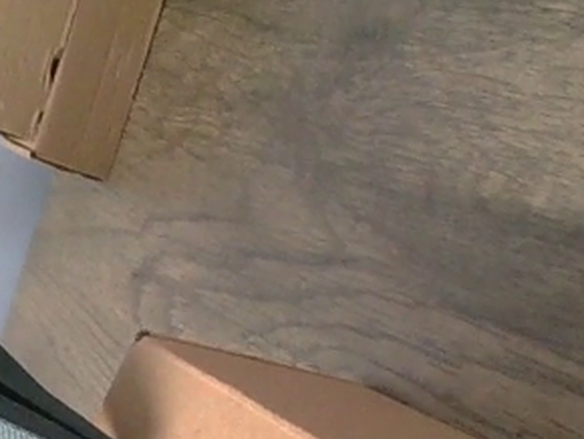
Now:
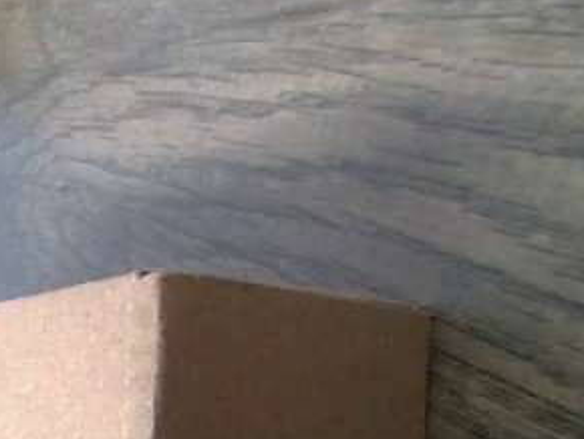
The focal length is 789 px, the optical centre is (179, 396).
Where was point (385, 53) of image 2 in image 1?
out of view
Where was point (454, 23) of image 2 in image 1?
out of view
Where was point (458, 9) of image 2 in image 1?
out of view
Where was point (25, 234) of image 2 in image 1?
hidden
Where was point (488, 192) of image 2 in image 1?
out of view
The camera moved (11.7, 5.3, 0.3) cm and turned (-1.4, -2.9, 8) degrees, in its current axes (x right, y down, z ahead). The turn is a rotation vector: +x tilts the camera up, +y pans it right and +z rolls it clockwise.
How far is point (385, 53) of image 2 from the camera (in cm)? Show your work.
Same point in image 1: out of view, so can't triangulate
Depth by eye ≈ 13.1 cm
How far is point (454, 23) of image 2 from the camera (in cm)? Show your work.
Same point in image 1: out of view, so can't triangulate
Depth by eye ≈ 11.7 cm
